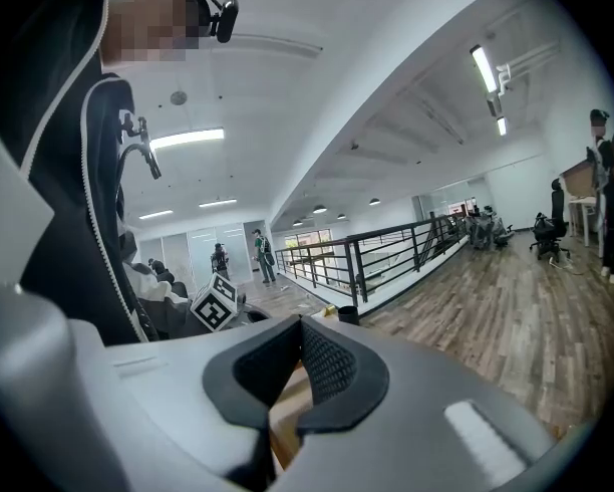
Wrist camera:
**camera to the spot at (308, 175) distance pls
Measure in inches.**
92.0 in

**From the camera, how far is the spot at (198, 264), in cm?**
482.6 cm

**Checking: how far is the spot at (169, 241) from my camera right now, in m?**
4.489 m

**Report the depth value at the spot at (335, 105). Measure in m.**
1.308 m

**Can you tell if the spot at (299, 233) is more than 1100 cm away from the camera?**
No

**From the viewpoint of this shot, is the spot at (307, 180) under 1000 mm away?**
No

